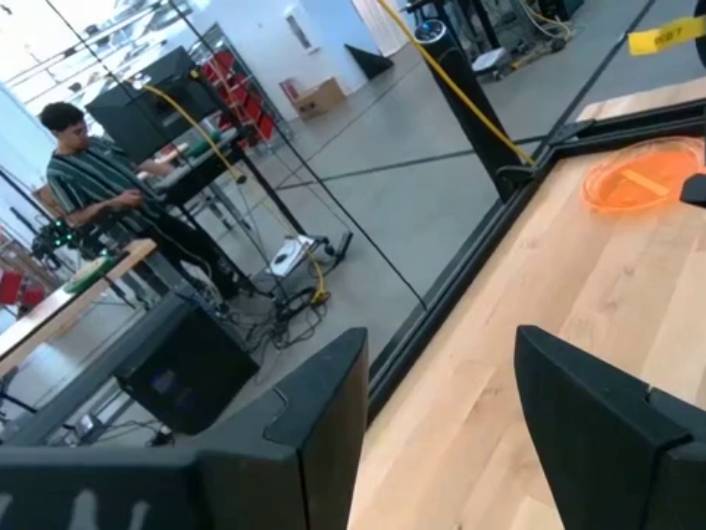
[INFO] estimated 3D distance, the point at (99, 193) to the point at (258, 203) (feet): 4
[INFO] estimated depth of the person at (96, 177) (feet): 9
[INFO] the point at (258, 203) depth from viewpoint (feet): 13
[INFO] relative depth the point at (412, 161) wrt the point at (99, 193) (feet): 4
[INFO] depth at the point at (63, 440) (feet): 8
